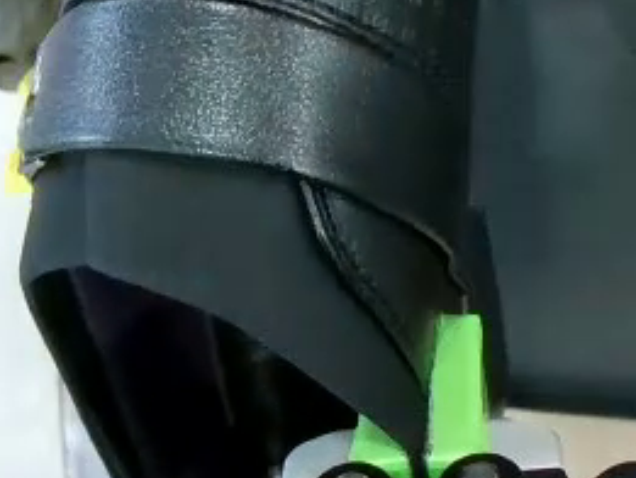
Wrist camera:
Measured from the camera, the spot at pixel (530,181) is 248 mm away.
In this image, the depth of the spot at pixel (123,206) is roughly 111 mm.
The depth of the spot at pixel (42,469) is 1699 mm.
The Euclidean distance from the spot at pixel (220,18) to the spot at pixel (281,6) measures 8 mm.
